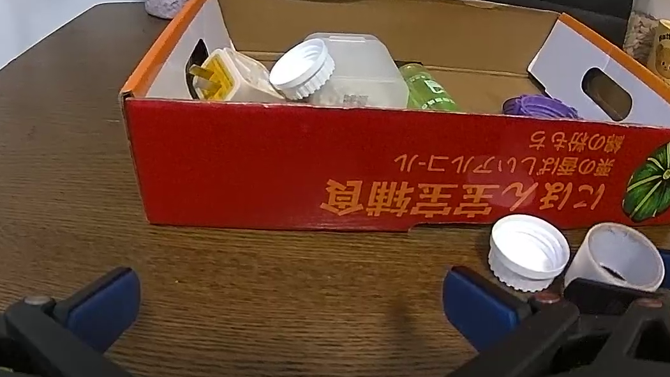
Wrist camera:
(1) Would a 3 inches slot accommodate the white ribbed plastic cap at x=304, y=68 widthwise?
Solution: yes
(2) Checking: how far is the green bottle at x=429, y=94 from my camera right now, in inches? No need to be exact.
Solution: That's 12 inches.
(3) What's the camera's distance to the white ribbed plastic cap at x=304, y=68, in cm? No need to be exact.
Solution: I'd estimate 29 centimeters.
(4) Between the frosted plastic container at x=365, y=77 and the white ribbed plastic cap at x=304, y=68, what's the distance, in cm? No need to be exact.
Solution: It's about 4 centimeters.
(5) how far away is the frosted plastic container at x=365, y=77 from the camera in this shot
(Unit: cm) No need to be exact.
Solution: That's 30 centimeters.
